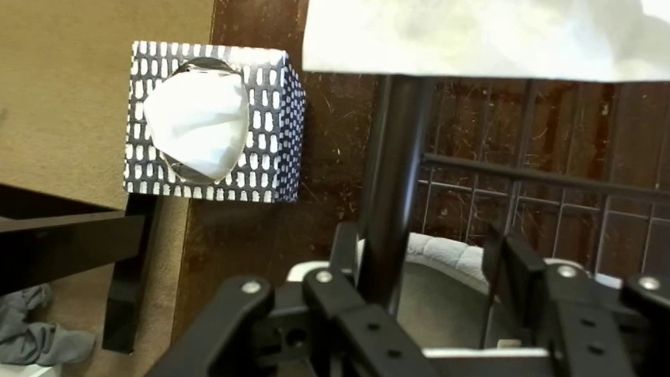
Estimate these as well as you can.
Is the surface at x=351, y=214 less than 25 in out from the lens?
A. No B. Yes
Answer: B.
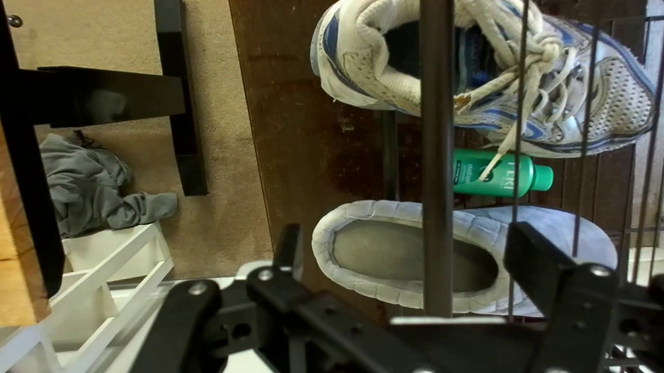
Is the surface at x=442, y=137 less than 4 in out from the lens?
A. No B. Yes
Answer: A.
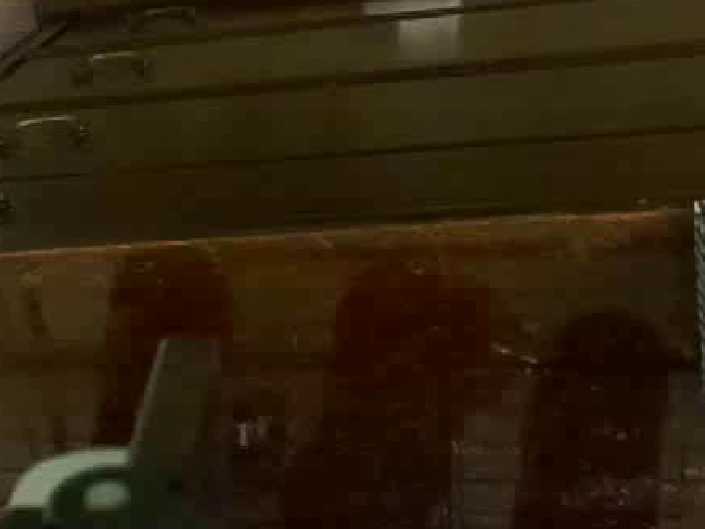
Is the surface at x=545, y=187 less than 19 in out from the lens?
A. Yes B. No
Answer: B.
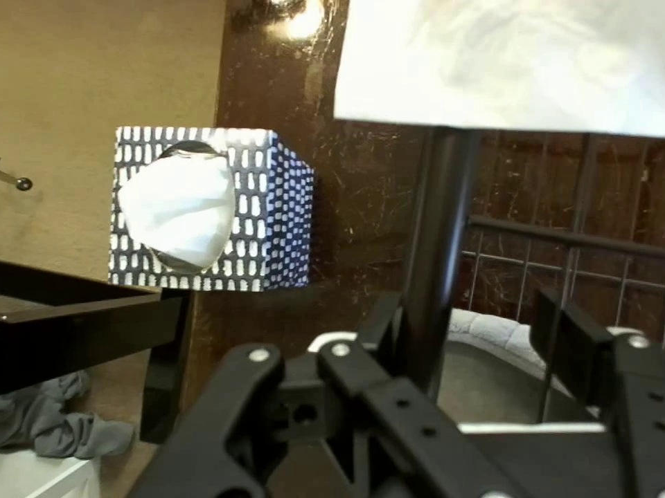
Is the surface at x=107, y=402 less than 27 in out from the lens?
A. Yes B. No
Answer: B.
